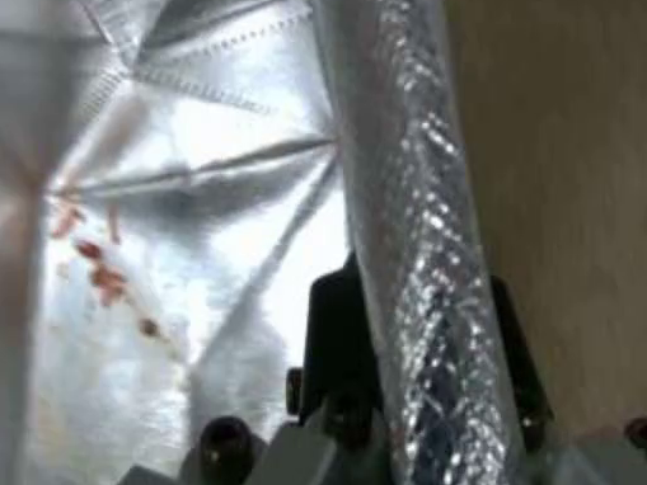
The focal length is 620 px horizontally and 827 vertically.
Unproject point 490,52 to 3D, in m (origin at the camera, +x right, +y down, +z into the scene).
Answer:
(0.133, -0.113, 0.484)

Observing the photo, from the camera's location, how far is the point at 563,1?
520mm

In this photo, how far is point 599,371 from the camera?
0.368 meters

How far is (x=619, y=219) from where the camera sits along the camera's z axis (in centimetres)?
42.2

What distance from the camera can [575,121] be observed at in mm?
459

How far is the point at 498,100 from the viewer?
1.514 ft

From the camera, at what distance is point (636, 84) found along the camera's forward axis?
48.5 cm

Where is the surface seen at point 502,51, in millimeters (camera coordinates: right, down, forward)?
(144, -114, 487)

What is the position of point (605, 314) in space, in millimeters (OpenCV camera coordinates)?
(180, 35, 386)

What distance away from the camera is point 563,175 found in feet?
1.421

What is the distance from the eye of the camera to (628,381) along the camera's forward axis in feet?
1.205

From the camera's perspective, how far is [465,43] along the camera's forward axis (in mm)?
486
